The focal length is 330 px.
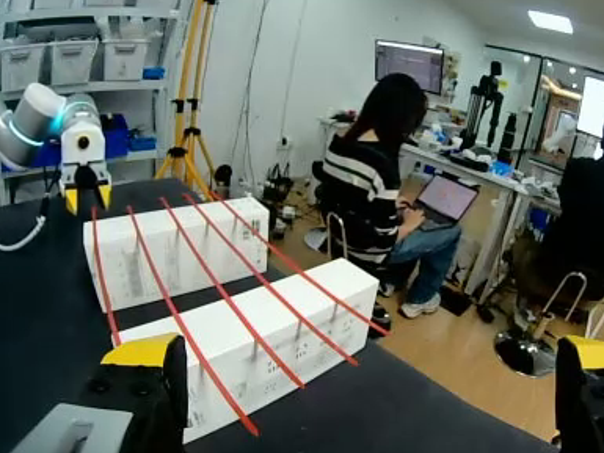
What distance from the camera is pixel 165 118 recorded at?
204.5 centimetres

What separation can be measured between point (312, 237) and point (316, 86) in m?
1.585

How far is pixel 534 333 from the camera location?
1300 millimetres

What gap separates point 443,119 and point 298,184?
7.967 ft

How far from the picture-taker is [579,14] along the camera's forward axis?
218.5cm

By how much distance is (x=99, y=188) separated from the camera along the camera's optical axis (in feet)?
1.532

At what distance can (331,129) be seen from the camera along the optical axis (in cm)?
238.7

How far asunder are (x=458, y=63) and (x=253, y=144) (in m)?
3.724

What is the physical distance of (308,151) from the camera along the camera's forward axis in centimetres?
332.1

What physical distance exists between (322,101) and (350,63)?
53.6cm

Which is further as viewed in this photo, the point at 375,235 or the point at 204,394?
the point at 375,235

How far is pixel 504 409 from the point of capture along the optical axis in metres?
1.038

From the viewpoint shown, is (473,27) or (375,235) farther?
(473,27)

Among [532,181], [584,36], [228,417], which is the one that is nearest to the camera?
[228,417]

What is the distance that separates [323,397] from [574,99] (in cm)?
588.2

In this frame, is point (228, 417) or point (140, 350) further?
point (228, 417)

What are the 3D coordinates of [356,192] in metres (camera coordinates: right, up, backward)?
(0.190, 0.120, -1.133)

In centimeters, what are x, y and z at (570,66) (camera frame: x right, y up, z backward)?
(422.8, 259.0, -355.7)

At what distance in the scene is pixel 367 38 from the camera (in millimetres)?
3133

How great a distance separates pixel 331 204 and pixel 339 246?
175 millimetres

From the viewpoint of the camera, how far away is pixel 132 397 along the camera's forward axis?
0.062 metres

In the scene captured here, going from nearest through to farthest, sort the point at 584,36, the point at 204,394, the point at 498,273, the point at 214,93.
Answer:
the point at 204,394, the point at 498,273, the point at 214,93, the point at 584,36

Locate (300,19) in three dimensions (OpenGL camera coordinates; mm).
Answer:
(-97, 1845, -2573)
